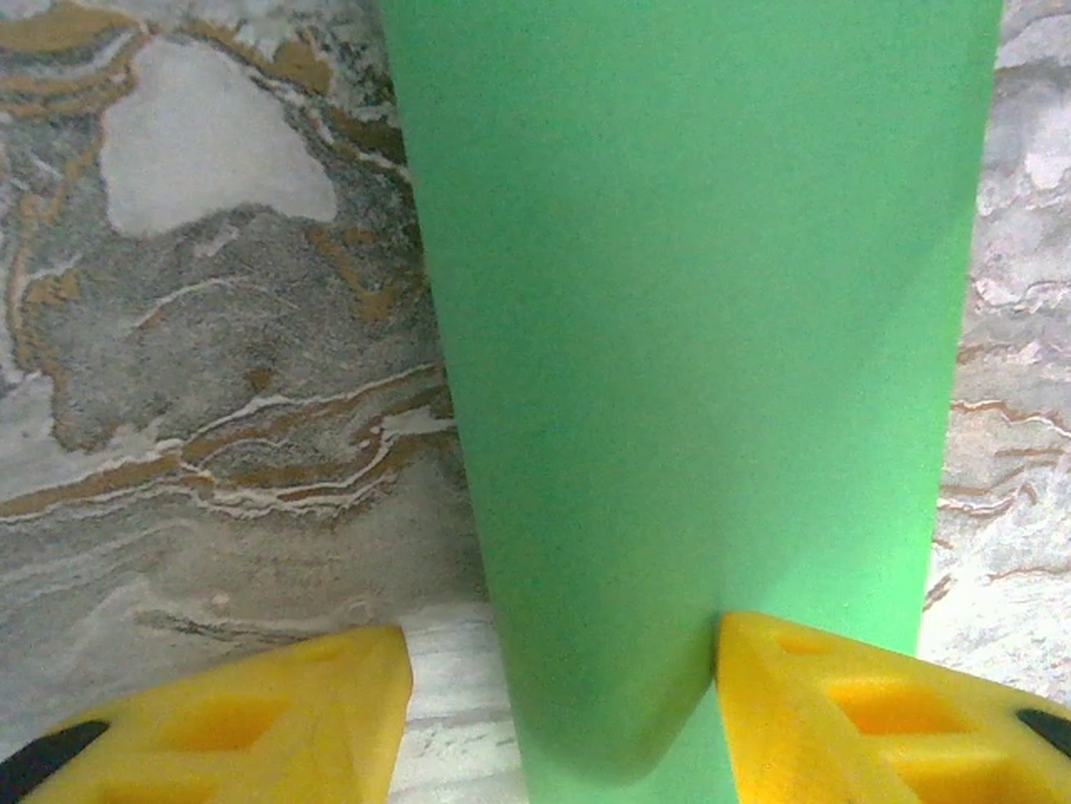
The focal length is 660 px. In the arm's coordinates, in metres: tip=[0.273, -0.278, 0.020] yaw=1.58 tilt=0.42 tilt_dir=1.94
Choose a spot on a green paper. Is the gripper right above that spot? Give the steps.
Green paper: pixel (696, 210)
Spot straight below the gripper: (545, 638)
Offset right in the picture ≈ 0.018 m
Offset up in the picture ≈ 0.060 m
Picture right, in the arm's axes = (cos(yaw), sin(yaw)) = (cos(1.58), sin(1.58)) = (-0.009, 1.000)
Picture up, in the arm's axes = (-sin(yaw), cos(yaw)) = (-1.000, -0.009)
Move = offset right · picture right + offset up · picture up = 0.018 · (-0.009, 1.000) + 0.060 · (-1.000, -0.009) = (-0.060, 0.017) m
Target = tip + move = (0.273, -0.278) + (-0.060, 0.017) = (0.213, -0.261) m
Distance to move = √((-0.060)² + 0.017²) = 0.062 m
Lined up (within 0.02 m)? 0.062 ≥ 0.02, so no
